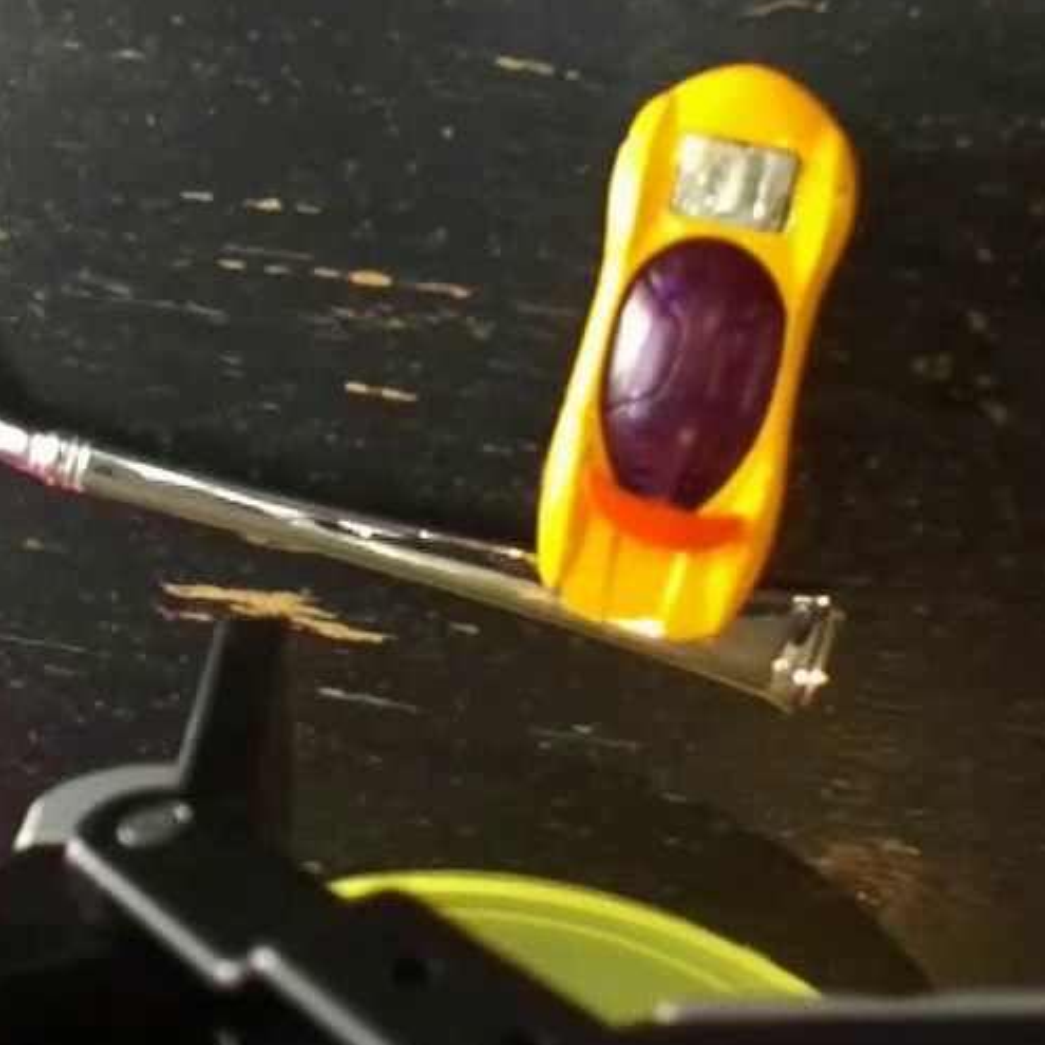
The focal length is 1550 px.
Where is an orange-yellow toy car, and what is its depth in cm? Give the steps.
Pixel: (729, 218)
Edges: (625, 624), (766, 67)
Size in the image = √((766 − 625)² + (624 − 67)²) = 575 px
Actual size ≈ 7.4 cm
Distance = focal length × actual size ÷ size in the image = 1550 × 7.4 ÷ 575 = 19.9 cm
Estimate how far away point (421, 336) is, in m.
0.220
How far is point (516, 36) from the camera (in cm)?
21.0
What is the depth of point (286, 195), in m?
0.218
